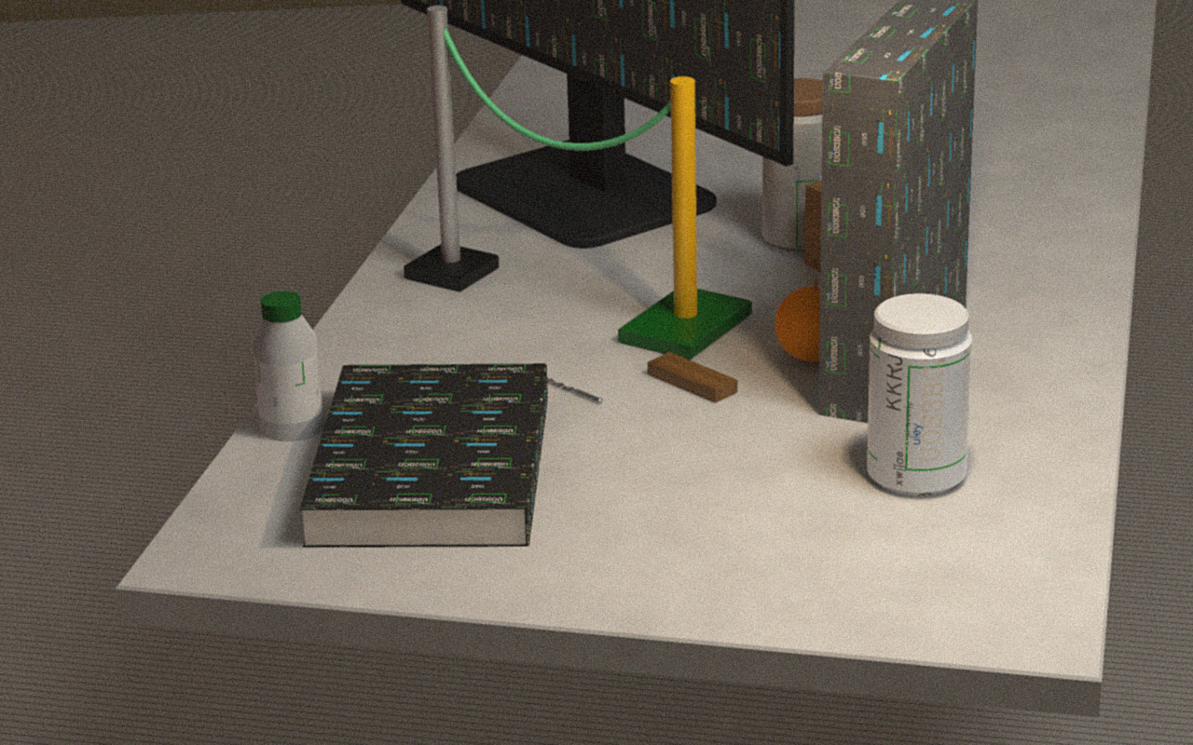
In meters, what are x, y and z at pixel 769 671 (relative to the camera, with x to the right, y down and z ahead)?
(0.113, 0.196, 1.655)

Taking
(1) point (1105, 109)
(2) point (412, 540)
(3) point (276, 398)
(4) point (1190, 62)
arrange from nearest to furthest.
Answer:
(2) point (412, 540)
(3) point (276, 398)
(1) point (1105, 109)
(4) point (1190, 62)

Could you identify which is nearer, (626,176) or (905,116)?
(905,116)

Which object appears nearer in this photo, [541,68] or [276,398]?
[276,398]

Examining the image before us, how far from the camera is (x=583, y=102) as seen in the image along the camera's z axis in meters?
2.33

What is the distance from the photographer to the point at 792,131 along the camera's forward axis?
82.33 inches

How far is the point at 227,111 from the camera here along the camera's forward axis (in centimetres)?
440.9

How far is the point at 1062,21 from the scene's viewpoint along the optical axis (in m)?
2.79

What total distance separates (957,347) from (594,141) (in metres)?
0.64

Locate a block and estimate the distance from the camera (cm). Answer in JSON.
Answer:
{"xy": [692, 377], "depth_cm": 198.2}

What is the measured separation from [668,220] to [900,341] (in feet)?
1.81

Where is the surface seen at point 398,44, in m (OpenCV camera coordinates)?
(-0.369, -0.611, 4.716)

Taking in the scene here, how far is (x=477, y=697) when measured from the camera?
8.898ft

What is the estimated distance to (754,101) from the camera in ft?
6.92

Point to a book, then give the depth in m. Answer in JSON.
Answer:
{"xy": [428, 457], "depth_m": 1.835}

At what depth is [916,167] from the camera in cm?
188.5

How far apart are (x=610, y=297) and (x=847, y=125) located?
0.38 metres

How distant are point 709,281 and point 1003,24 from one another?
76.7 cm

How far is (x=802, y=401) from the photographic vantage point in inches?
77.50
